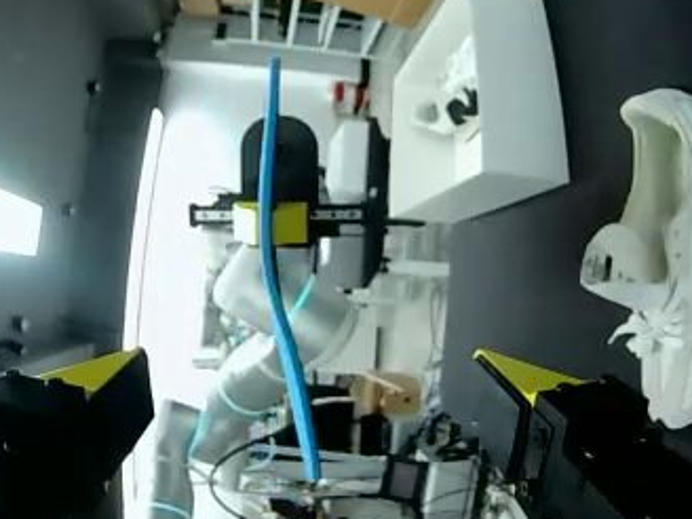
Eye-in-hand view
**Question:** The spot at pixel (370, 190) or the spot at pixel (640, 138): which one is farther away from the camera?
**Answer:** spot at pixel (370, 190)

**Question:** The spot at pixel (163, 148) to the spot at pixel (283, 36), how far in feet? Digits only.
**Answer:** 6.6

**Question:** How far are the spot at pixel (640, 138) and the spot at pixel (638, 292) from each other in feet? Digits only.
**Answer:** 0.5

